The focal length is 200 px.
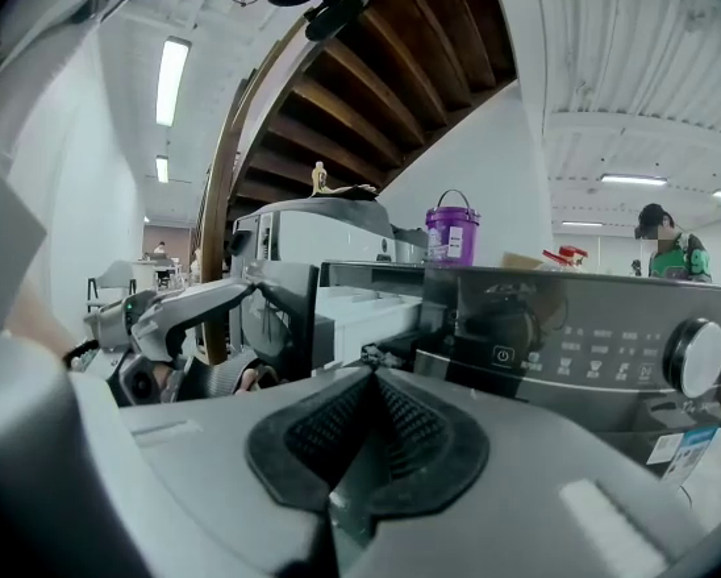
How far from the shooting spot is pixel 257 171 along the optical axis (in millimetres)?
1248

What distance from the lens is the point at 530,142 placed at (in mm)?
992

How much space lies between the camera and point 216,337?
1.308 meters

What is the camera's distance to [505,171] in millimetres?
1153

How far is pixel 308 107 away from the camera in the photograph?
2.939ft

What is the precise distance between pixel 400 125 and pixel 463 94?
0.618 m

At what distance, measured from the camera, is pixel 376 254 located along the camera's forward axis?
0.682 meters

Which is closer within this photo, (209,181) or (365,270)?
(365,270)

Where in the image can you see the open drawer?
(361, 307)

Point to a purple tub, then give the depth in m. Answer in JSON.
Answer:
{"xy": [454, 231], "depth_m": 0.494}

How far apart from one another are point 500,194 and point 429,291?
1.601 meters

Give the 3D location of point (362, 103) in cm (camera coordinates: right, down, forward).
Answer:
(-1.0, -122.1, 100.1)

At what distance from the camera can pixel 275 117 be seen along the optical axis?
0.899 meters

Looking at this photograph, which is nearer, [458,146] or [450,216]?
[450,216]

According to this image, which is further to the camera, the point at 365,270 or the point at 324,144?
the point at 324,144

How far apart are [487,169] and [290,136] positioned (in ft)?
4.844

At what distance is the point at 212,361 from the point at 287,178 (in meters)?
1.484

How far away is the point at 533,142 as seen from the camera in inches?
38.51

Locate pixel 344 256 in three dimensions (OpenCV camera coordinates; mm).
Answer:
(-51, -99, 597)

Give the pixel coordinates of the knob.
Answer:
(699, 358)
